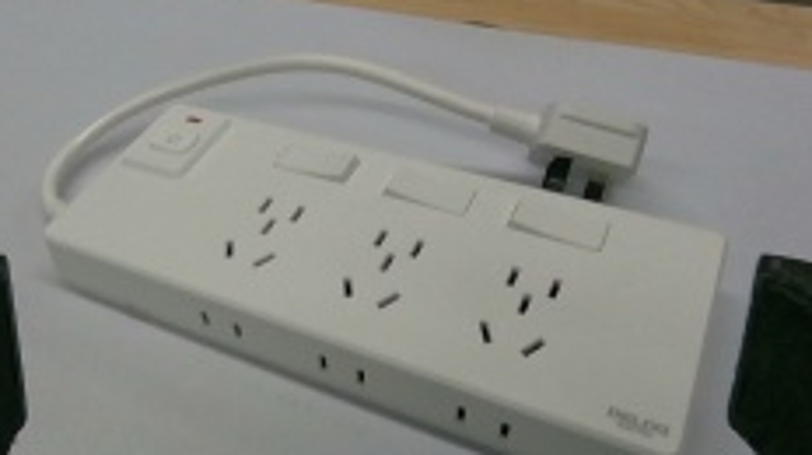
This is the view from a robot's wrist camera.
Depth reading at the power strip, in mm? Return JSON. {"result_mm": 225}
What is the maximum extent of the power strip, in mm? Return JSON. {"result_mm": 210}
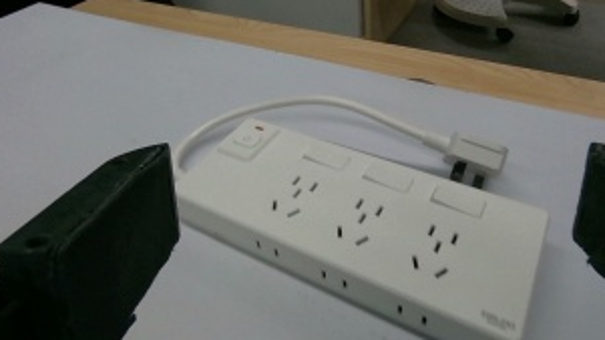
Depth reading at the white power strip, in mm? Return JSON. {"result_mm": 234}
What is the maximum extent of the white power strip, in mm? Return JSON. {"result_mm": 210}
